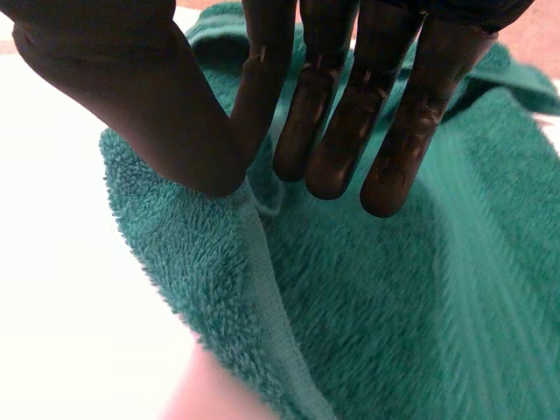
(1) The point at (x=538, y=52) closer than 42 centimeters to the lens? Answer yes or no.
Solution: no
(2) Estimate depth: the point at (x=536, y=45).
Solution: roughly 54.0 centimeters
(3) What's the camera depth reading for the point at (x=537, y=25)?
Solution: roughly 53.0 centimeters
